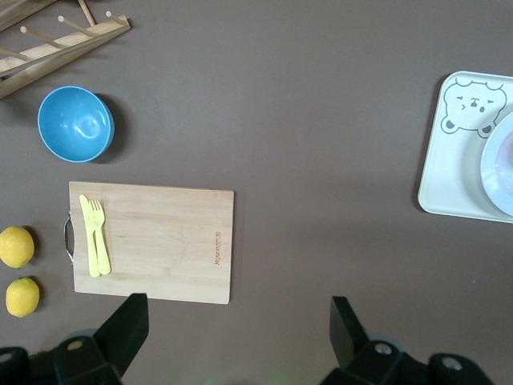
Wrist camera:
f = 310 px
**Question:** Does the blue bowl at (75, 122) measure wider than 2.2 inches across?
1. No 2. Yes
**Answer:** 2

**Question:** So how far is the blue bowl at (75, 122) from the cutting board at (168, 234)?
1. 10.9 inches 2. 41.9 inches 3. 5.6 inches 4. 21.4 inches
**Answer:** 1

**Question:** Compute the depth of the blue bowl at (75, 122) in camera coordinates.
1. 36.3 inches 2. 23.2 inches
**Answer:** 2

